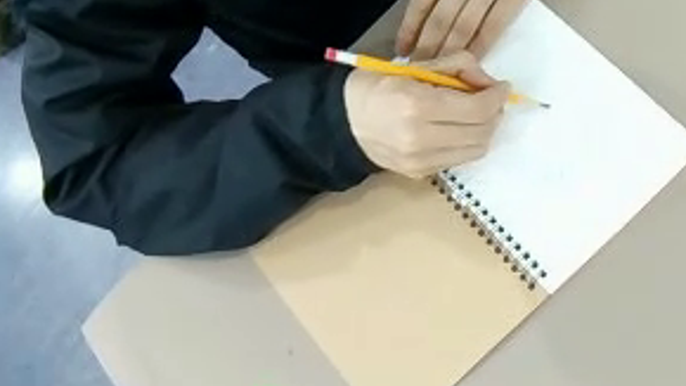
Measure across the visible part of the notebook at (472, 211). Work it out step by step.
Actual span ≈ 27.8 cm
Edges: (322, 347), (625, 75)
Span in pixels = sqrt((625 - 322)^2 + (347 - 75)^2) = 407 px
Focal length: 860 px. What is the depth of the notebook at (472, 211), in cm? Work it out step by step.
Depth = focal length * actual span / span in pixels = 860 * 27.8 / 407 = 58.7 cm
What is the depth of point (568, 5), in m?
0.607
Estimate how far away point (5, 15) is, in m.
1.852
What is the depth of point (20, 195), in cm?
176.9
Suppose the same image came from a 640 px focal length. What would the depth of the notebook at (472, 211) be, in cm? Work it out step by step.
Depth = focal length * actual span / span in pixels = 640 * 27.8 / 407 = 43.7 cm
